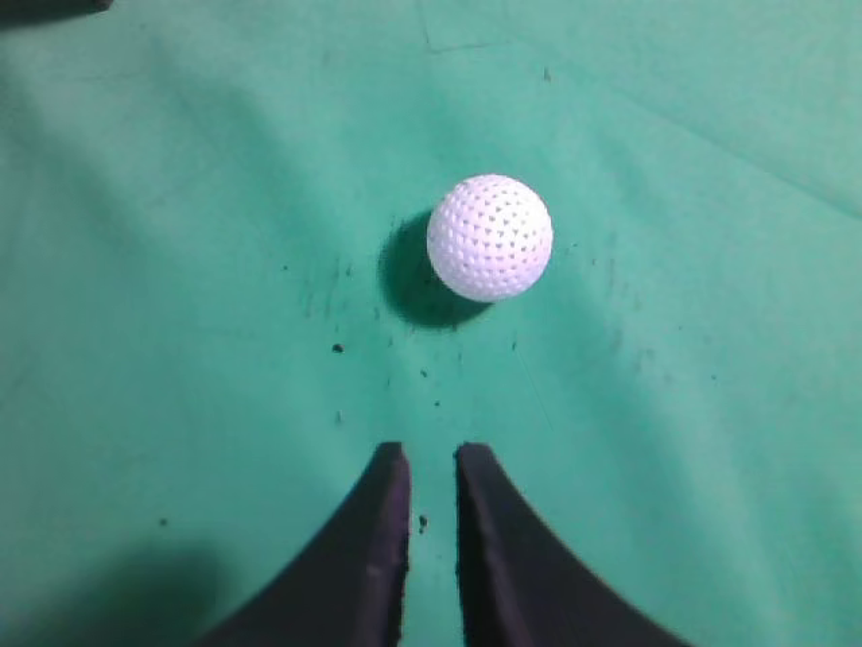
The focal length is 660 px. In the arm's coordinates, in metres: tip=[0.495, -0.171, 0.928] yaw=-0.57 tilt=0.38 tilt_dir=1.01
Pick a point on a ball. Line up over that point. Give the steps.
Ball: pixel (492, 236)
Going straight down, the gripper lands at: (422, 356)
Error right in the picture ≈ 0.020 m
Error up in the picture ≈ 0.040 m
Picture right, in the arm's axes = (cos(yaw), sin(yaw)) = (cos(-0.57), sin(-0.57)) = (0.842, -0.540)
Picture up, in the arm's axes = (-sin(yaw), cos(yaw)) = (0.540, 0.842)
Move = error right * picture right + error up * picture up = 0.020 * (0.842, -0.540) + 0.040 * (0.540, 0.842) = (0.038, 0.023) m
Goal = tip + move = (0.495, -0.171) + (0.038, 0.023) = (0.533, -0.148) m
Distance to move = sqrt(0.038^2 + 0.023^2) = 0.044 m
Lined up already (within 0.02 m)? 0.044 >= 0.02, so no
